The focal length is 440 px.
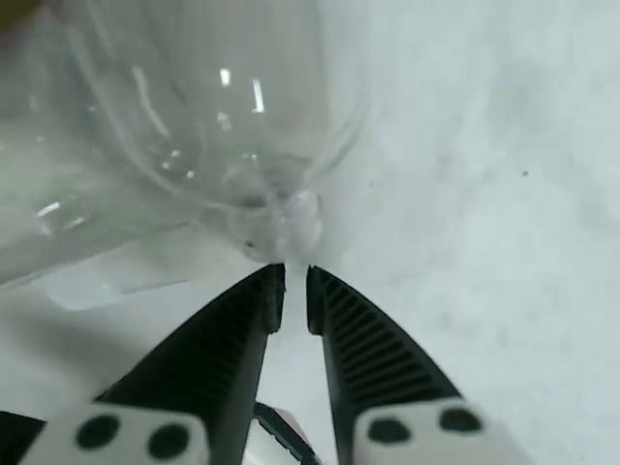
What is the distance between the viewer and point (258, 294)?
11.8 cm

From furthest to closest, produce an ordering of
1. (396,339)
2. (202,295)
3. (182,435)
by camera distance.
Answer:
(202,295) > (396,339) > (182,435)

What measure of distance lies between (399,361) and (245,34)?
0.246ft

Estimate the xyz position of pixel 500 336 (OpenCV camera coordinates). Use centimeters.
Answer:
(5.6, 3.2, 13.5)

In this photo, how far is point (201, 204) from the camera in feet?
0.388

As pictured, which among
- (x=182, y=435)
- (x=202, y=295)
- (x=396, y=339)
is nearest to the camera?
(x=182, y=435)

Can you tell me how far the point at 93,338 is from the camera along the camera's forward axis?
0.168 metres

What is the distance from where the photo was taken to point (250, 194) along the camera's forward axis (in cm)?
11.3

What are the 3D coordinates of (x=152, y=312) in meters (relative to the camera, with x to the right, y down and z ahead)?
(-0.058, 0.028, 0.153)

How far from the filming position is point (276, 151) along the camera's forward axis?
0.104 meters

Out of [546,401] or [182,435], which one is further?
[546,401]

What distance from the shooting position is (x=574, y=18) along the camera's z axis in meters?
0.080

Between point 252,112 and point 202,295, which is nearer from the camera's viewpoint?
point 252,112

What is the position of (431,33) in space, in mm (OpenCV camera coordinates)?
(22, -38, 84)

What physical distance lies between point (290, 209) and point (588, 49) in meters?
0.073

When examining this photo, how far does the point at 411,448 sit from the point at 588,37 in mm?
80

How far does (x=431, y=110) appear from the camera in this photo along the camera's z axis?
0.093 m

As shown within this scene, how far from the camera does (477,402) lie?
0.158 meters

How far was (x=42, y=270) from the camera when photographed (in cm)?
14.6

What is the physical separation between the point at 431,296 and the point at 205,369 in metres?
0.068

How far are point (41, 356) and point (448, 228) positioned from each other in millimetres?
172

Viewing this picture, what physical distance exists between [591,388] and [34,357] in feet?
0.698
